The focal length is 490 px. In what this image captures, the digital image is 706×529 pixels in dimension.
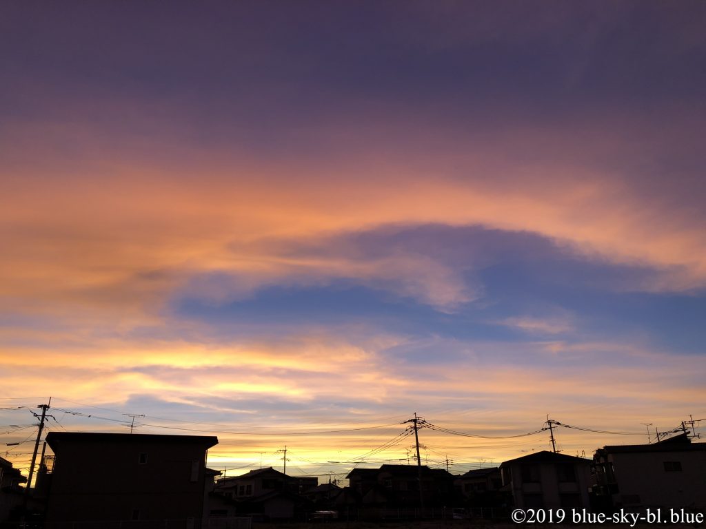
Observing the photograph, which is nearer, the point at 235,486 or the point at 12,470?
the point at 12,470

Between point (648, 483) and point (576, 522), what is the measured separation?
1288 cm

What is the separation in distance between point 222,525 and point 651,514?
127ft

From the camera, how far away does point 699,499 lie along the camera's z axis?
49469 millimetres

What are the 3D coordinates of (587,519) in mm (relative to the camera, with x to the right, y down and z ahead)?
(22521, 24439, 46688)

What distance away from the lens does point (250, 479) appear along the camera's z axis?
241ft

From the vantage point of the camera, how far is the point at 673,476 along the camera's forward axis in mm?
51031

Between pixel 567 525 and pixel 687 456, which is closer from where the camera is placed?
pixel 567 525

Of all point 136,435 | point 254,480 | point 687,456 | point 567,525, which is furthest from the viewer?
point 254,480

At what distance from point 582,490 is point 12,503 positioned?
59.1 m

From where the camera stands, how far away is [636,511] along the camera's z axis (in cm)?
4878

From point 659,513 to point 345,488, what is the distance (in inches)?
1883

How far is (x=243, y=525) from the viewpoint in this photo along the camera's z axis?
35.7 m

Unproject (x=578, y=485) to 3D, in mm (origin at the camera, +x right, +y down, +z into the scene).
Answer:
(25324, 24936, 54750)

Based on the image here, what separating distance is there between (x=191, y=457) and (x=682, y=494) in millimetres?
48986

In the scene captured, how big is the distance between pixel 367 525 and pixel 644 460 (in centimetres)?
3051

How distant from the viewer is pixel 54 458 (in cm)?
3588

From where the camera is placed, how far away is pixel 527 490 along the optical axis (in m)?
54.9

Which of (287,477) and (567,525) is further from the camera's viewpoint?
(287,477)

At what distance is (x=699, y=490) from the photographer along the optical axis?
50.1 m

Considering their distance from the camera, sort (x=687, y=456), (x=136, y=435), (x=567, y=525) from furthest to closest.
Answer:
(x=687, y=456)
(x=567, y=525)
(x=136, y=435)

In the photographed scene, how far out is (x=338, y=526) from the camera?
4566cm

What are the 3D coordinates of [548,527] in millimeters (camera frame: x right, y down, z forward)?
(15764, 21269, 39250)
